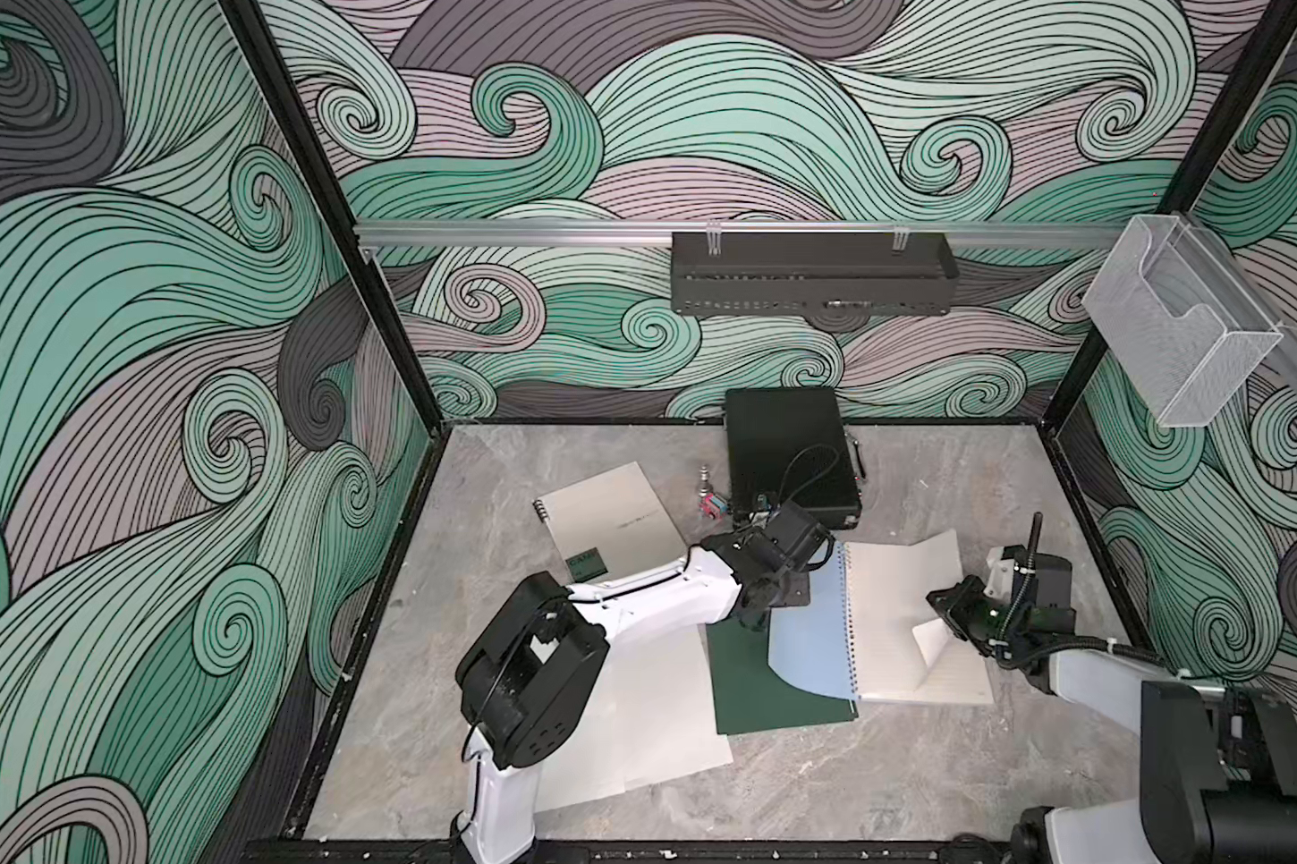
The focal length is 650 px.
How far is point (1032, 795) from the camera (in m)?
0.816
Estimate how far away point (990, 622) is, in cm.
80.0
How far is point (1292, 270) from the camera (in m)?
0.763
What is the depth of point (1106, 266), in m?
0.958
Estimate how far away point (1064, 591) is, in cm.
72.6
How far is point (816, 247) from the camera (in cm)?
97.1
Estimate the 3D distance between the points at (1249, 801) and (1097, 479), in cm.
80.5
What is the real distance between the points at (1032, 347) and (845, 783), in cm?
82.4
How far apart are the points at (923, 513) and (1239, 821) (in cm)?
68.9
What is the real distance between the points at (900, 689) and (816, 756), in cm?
14.6
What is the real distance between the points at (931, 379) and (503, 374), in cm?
79.6
